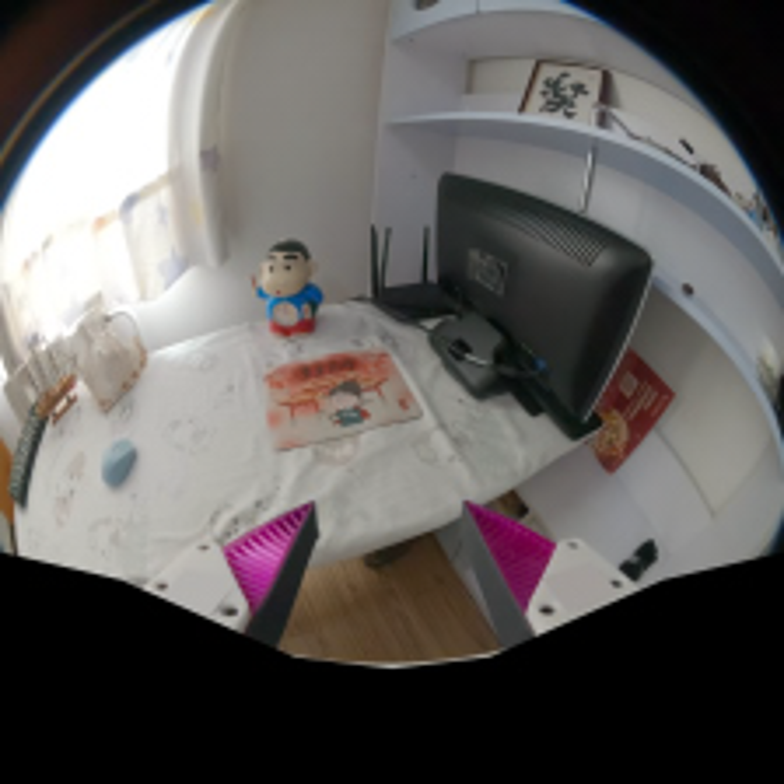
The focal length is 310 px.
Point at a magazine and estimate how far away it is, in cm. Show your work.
Position in the image: (344, 393)
Opposite edges: (269, 410), (402, 383)
Apparent span = √((402 - 269)² + (410 - 383)²) = 136 px
Physical span ≈ 25.5 cm
Distance = focal length · physical span / apparent span = 310 · 25.5 / 136 = 58.1 cm
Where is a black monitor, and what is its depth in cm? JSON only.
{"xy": [533, 274], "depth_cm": 41.2}
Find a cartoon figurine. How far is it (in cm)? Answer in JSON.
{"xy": [295, 288], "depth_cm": 58.1}
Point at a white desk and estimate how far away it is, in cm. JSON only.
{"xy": [246, 474], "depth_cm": 42.0}
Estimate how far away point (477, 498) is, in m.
0.434
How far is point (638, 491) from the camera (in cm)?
55.6
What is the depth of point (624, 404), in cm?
54.9
